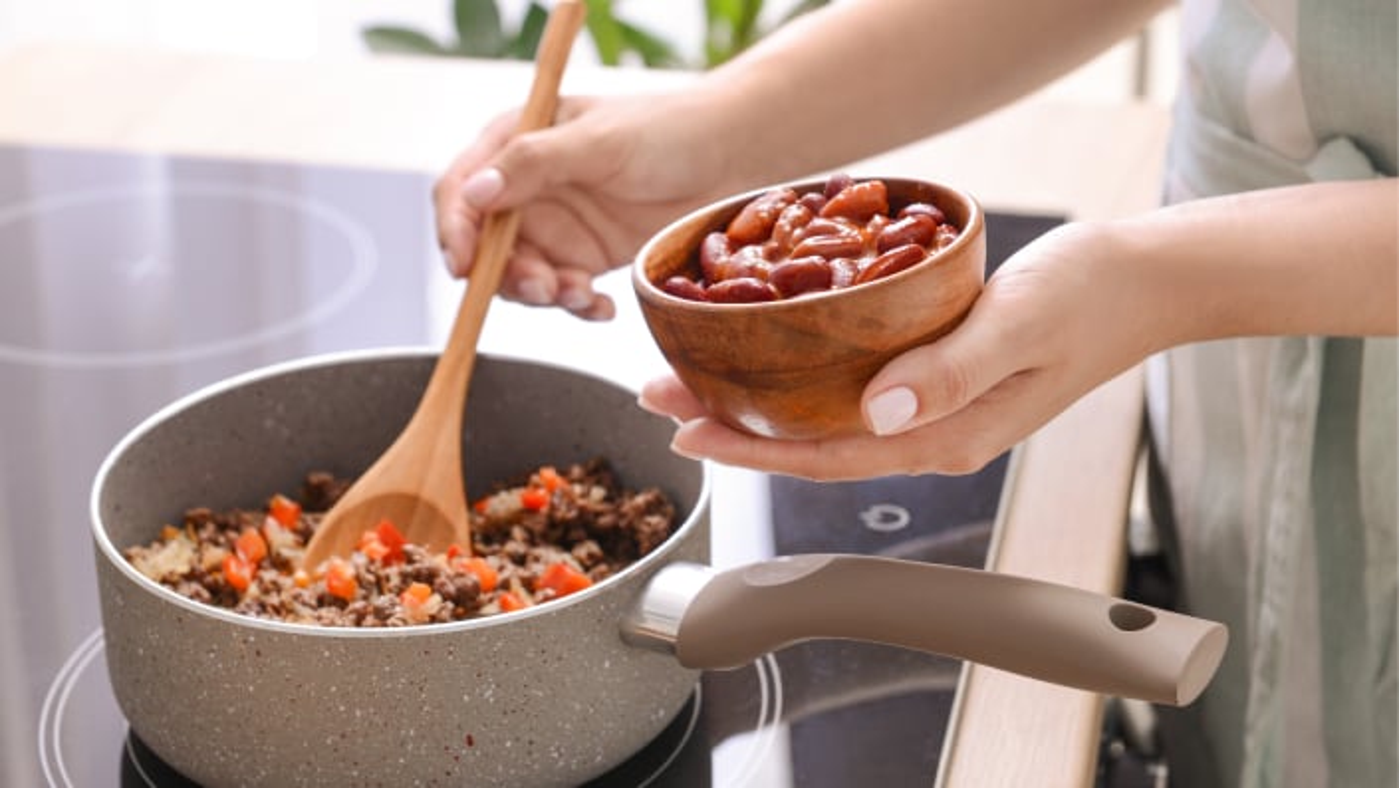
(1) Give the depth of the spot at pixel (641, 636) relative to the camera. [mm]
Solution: Approximately 928 millimetres.
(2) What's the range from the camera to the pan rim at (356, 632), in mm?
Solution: About 889 millimetres.
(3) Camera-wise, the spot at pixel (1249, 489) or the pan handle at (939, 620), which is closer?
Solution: The pan handle at (939, 620) is in front.
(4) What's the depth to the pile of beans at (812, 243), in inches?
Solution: 35.9 inches.
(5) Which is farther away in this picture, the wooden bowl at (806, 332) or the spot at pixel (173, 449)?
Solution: The spot at pixel (173, 449) sits farther back.
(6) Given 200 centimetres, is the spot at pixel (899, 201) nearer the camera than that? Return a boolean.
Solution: true
